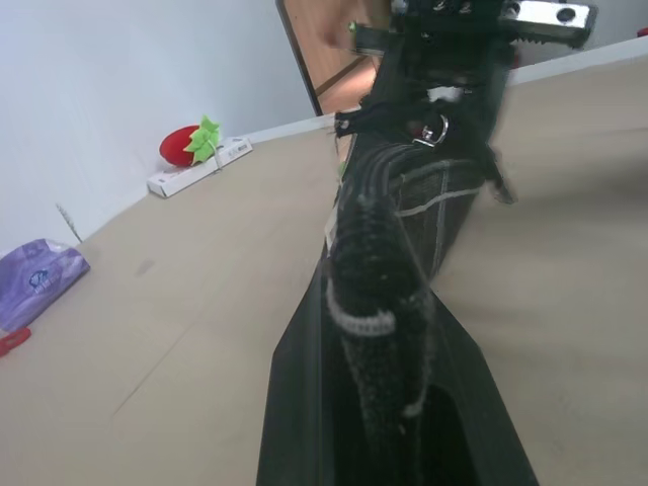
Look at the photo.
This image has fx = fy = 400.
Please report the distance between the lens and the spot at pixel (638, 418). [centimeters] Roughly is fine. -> Its depth is about 14 cm.
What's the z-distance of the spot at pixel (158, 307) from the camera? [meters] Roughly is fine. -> Roughly 0.35 m from the viewpoint.
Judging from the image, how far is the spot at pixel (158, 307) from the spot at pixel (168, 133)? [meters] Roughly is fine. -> It's about 0.50 m.
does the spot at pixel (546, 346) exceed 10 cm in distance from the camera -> Yes.
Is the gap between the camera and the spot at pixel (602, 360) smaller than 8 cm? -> No.
